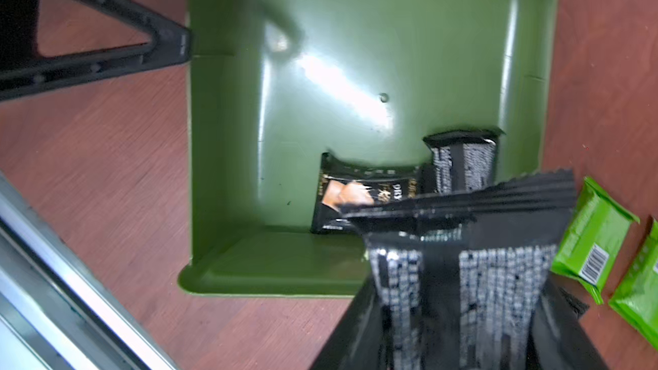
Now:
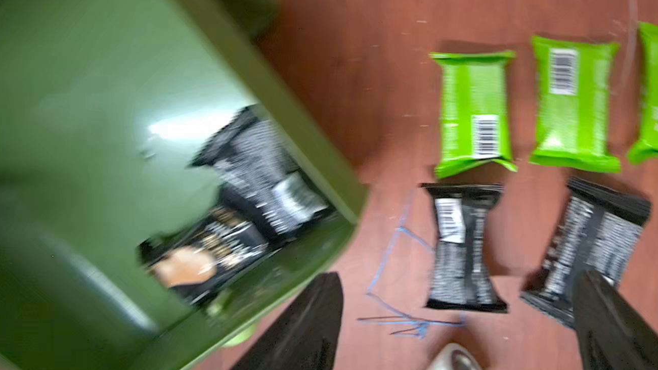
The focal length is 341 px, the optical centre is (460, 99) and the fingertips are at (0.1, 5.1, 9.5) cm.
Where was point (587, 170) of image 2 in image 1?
[643, 338]
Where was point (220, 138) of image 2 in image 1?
[456, 134]
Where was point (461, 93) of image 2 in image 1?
[594, 221]
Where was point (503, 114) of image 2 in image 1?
[613, 257]
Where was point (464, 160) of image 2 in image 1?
[569, 269]
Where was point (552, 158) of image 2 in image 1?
[624, 313]
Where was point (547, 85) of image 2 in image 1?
[653, 262]
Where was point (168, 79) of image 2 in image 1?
[448, 70]
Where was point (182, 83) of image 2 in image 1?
[455, 84]
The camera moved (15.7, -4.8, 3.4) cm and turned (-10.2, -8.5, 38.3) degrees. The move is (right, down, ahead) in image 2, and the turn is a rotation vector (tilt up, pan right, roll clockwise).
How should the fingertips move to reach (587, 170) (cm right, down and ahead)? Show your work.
Match in image 1: (643, 338)
Lens distortion: small
Corrected for the turn = (643, 338) rotated by (10.2, 8.5, -38.3) degrees = (795, 101)
Shift in x = 795 − 587 = 208 px
Pixels from centre = 795 − 460 = 335 px
Depth = (focal length × move right − pixels from centre × move ahead) ÷ shift = (341 × 15.7 − 335 × 3.4) ÷ 208 = (5353.7 − 1139) ÷ 208 = 4214.7 ÷ 208 = 20.3 cm
Right of the camera ≈ 7.6 cm
Down from the camera ≈ 3.9 cm
Offset = (right, down, depth) − fingertips = (7.6, 3.9, 20.3) − (0.1, 5.1, 9.5) = (7.5, -1.2, 10.8) cm
Would the fingertips close on that exact spot? no
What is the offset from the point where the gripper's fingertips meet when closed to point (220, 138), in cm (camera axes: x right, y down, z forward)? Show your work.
Match in image 1: (456, 134)
Lens distortion: small
Corrected for the turn = (456, 134) rotated by (10.2, 8.5, -38.3) degrees = (506, 56)
Shift in x = 506 − 220 = 286 px
Pixels from centre = 506 − 460 = 46 px
Depth = (focal length × move right − pixels from centre × move ahead) ÷ shift = (341 × 15.7 − 46 × 3.4) ÷ 286 = (5353.7 − 156.4) ÷ 286 = 5197.3 ÷ 286 = 18.2 cm
Right of the camera ≈ -12.8 cm
Down from the camera ≈ 1.9 cm
Offset = (right, down, depth) − fingertips = (-12.8, 1.9, 18.2) − (0.1, 5.1, 9.5) = (-12.9, -3.2, 8.7) cm
Would the fingertips close on that exact spot? no
